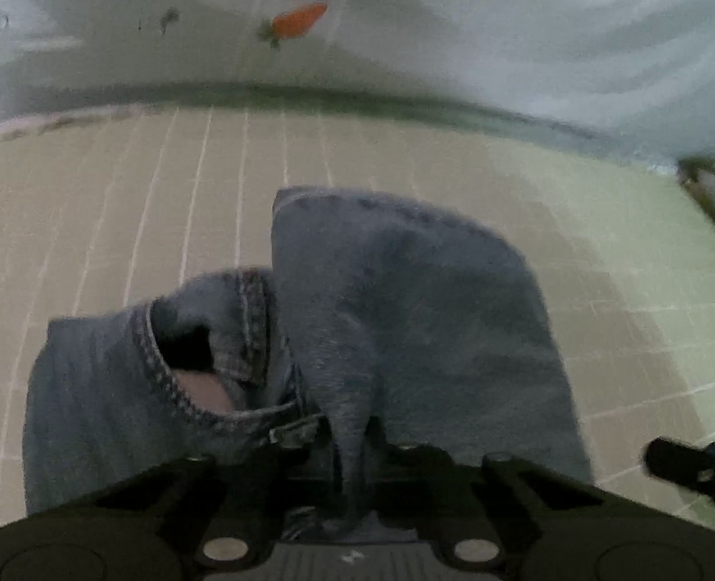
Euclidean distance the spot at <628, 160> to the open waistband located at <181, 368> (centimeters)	66.8
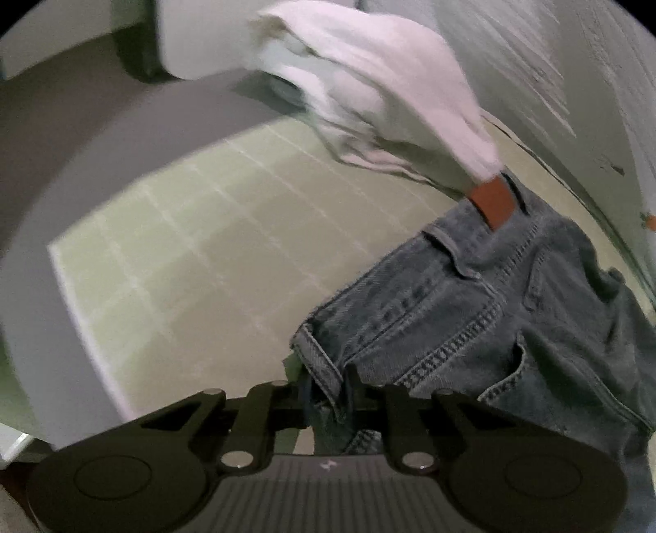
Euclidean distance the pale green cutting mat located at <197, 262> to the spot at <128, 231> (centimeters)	6.6
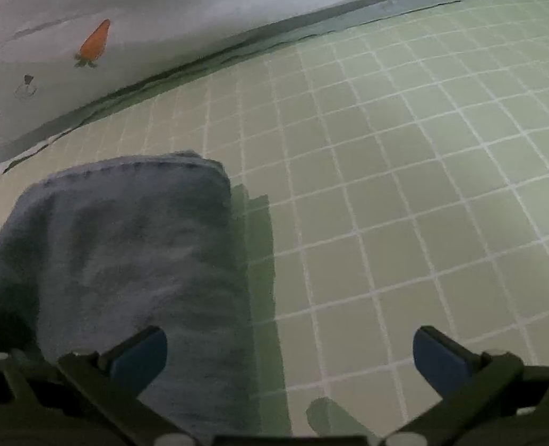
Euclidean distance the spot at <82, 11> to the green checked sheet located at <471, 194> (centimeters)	45.2
